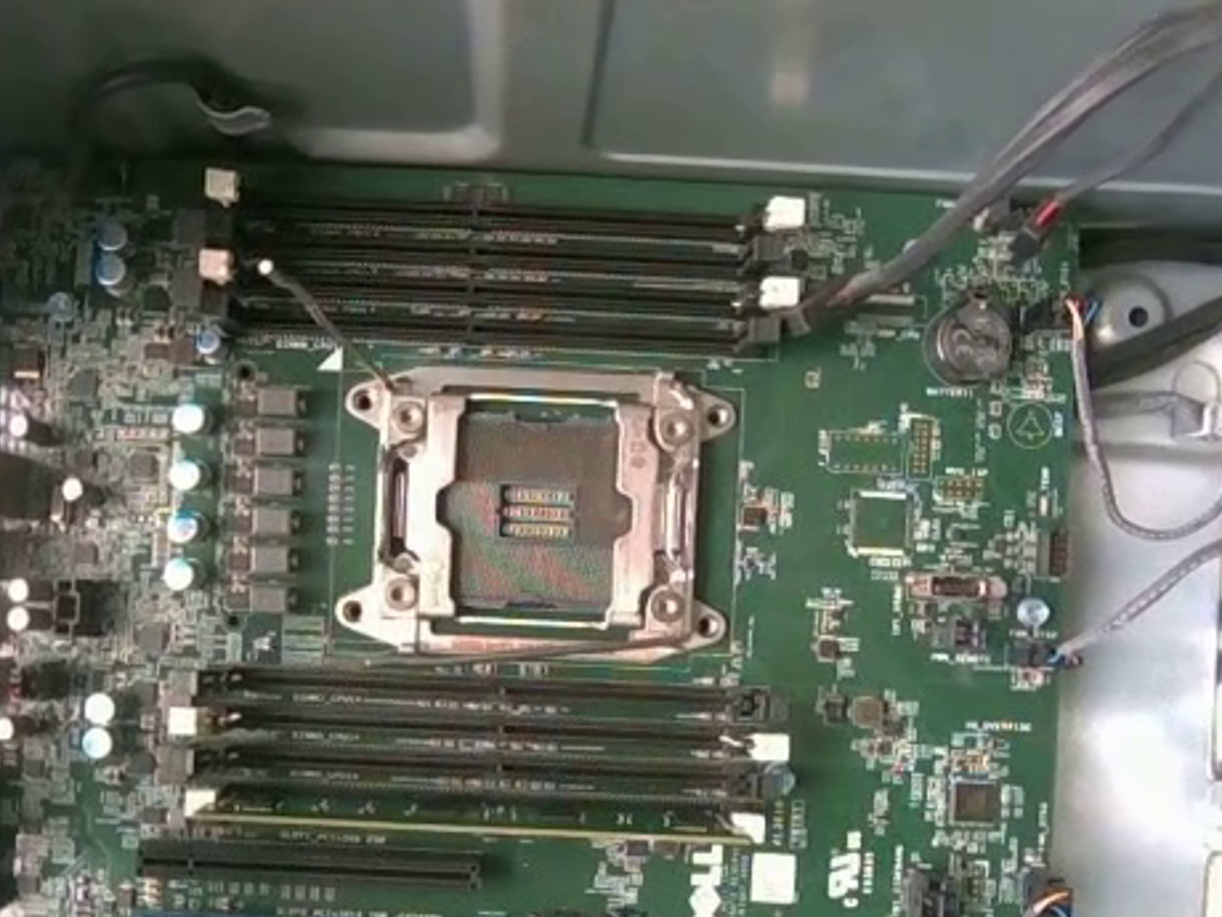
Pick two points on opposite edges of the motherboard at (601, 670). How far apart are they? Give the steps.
True span: about 28.5 cm
Endpoints: (2, 661), (1054, 677)
Span in pixels = sqrt((1054 - 2)^2 + (677 - 661)^2) = 1052 px
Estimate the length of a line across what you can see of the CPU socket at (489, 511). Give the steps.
True span: about 8.4 cm
Endpoints: (376, 508), (695, 519)
Span in pixels = sqrt((695 - 376)^2 + (519 - 508)^2) = 319 px
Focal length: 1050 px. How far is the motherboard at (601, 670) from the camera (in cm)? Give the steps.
Distance from the camera = focal length * true span / span in pixels = 1050 * 28.5 / 1052 = 28.4 cm
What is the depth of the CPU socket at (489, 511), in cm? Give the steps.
Distance from the camera = focal length * true span / span in pixels = 1050 * 8.4 / 319 = 27.6 cm
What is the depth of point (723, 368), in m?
0.28
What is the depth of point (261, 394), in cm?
27.6
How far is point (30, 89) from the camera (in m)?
0.25
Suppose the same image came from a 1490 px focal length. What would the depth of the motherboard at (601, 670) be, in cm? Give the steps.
Distance from the camera = focal length * true span / span in pixels = 1490 * 28.5 / 1052 = 40.4 cm
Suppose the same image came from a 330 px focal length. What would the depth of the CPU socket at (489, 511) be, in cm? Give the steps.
Distance from the camera = focal length * true span / span in pixels = 330 * 8.4 / 319 = 8.7 cm
